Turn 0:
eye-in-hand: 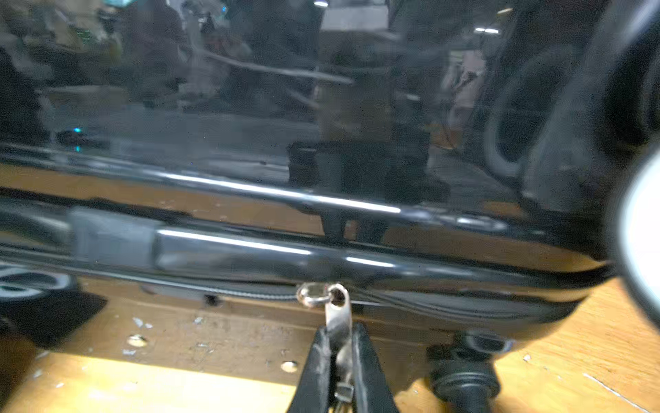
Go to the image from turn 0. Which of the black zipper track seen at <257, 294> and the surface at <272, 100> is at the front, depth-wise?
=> The surface at <272, 100>
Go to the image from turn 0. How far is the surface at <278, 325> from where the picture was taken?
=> 116 mm
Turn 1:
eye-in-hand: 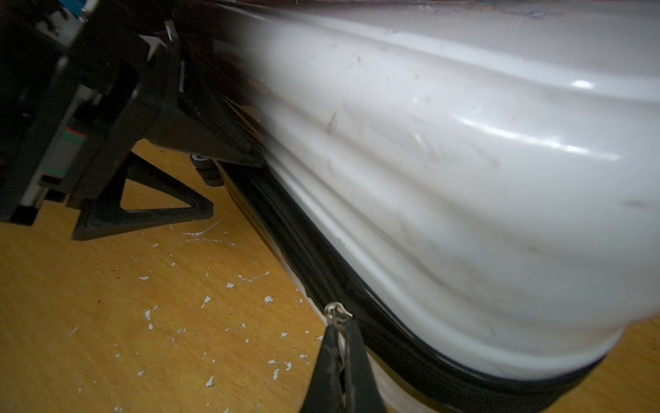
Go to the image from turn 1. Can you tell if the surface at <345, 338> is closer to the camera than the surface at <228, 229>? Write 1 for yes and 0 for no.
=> 1
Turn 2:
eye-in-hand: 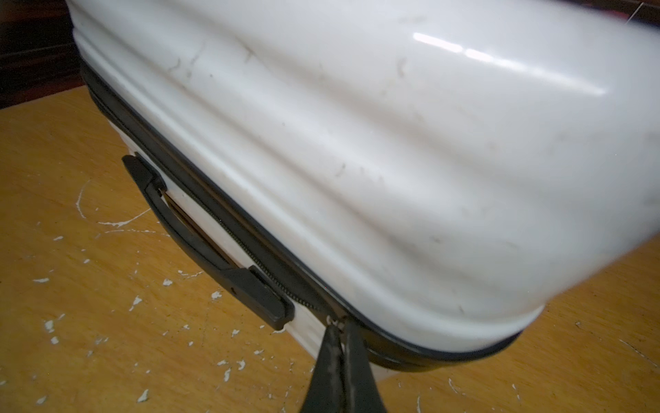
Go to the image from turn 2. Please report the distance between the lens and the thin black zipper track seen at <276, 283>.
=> 115 mm
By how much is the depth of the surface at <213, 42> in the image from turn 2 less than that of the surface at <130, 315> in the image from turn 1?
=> 174 mm
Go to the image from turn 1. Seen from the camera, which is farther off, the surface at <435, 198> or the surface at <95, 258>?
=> The surface at <95, 258>
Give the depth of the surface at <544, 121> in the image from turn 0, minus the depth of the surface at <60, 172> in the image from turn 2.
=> -232 mm
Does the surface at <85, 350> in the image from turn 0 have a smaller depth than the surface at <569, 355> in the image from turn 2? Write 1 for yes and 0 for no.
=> 1
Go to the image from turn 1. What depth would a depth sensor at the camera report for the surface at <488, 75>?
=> 56 mm
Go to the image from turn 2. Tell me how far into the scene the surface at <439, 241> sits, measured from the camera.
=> 59 mm
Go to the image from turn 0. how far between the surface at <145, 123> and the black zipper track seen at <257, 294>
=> 72 mm
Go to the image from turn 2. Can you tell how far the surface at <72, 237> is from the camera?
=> 246 mm
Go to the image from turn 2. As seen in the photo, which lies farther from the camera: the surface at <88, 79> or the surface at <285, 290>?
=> The surface at <88, 79>
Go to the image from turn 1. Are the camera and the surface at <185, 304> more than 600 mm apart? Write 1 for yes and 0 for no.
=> 0
